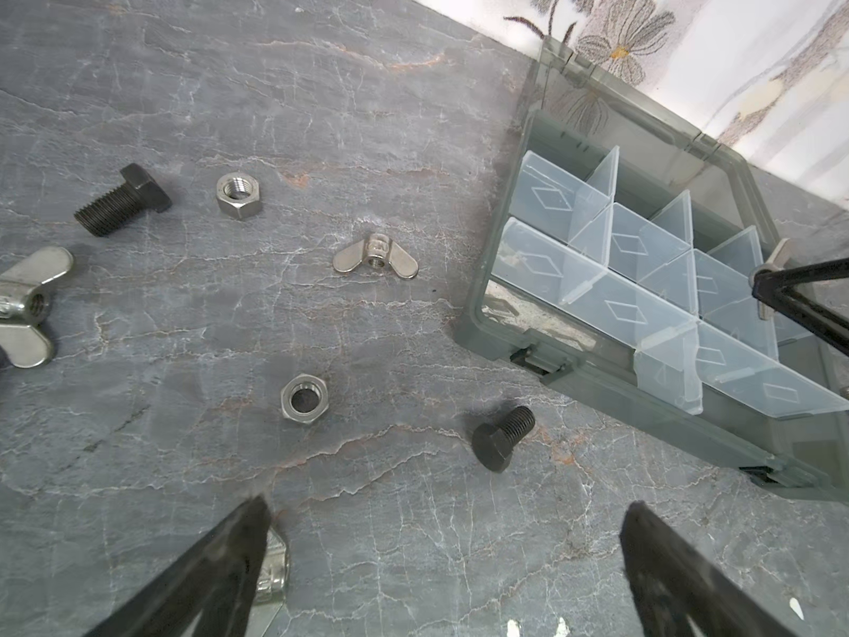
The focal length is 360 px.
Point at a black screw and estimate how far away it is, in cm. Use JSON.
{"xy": [501, 438], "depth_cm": 20.1}
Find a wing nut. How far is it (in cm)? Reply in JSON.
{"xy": [375, 261], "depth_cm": 23.7}
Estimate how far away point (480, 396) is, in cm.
23.3
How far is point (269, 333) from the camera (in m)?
0.207
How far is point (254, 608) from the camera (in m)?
0.160
